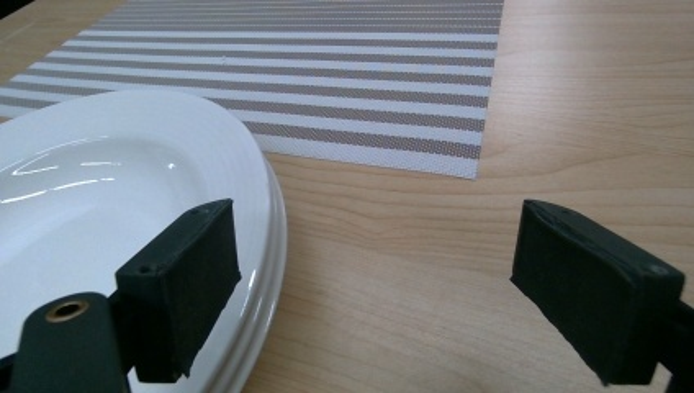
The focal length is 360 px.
What distance separates the point at x=604, y=71 from the camera? Report lengths in cm. Round it. Digits only. Answer: 23
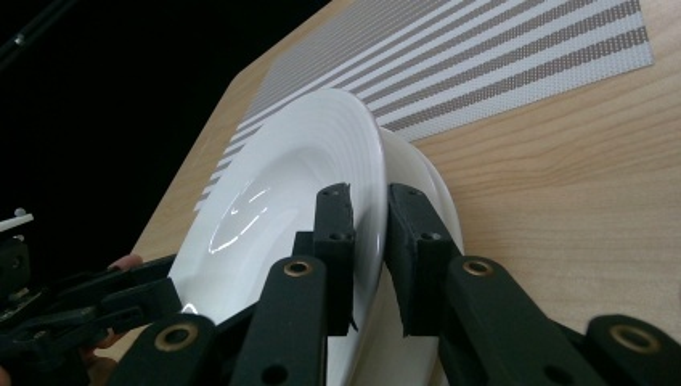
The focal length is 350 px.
What distance separates the point at x=225, y=116 from the camera? Report lengths in cm. Round it. Digits only. Answer: 62
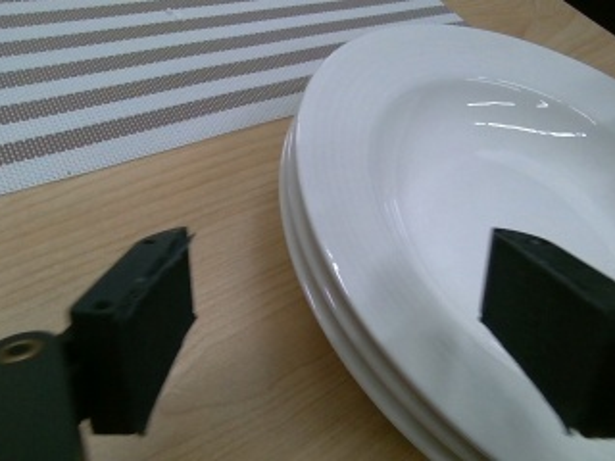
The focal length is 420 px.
What distance separates the point at x=102, y=181 from the camera? Report lengths in cm. Round it. Digits only. Answer: 17
